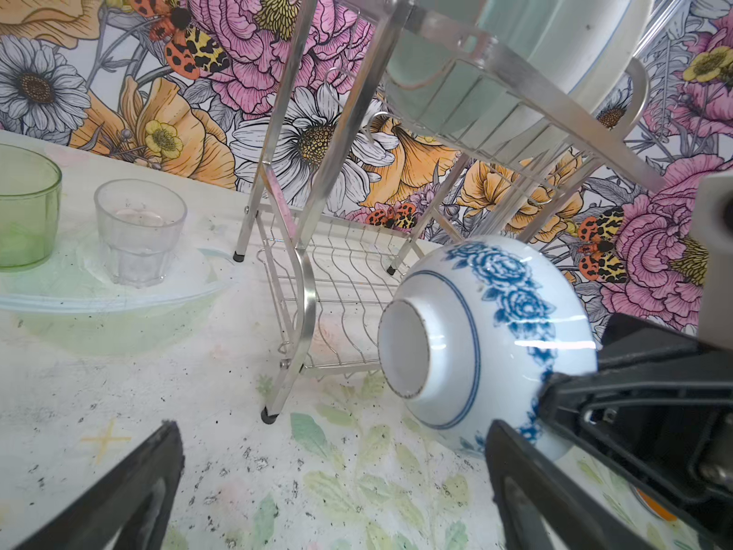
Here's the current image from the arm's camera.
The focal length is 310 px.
If you measured straight from the point at (283,151) to the point at (80,451) with a ruler, what would you get? Give it in cm. -> 52.1 cm
Estimate depth: the point at (80,451). Give it in cm. -> 21.5 cm
Tell me how far it is between the point at (581,484) and the point at (63,489). Give it in cm. -> 60.2 cm
How far into the scene is the point at (283,151), counting from the camera? Give it in cm. -> 59.4 cm
Estimate depth: the point at (581,484). Give it in cm. -> 48.3 cm
How long would a straight line from the point at (653,442) to the point at (451,372) be? Give it in cm. -> 9.0 cm
Depth to the point at (519,181), please. Give it in cm. -> 87.7 cm
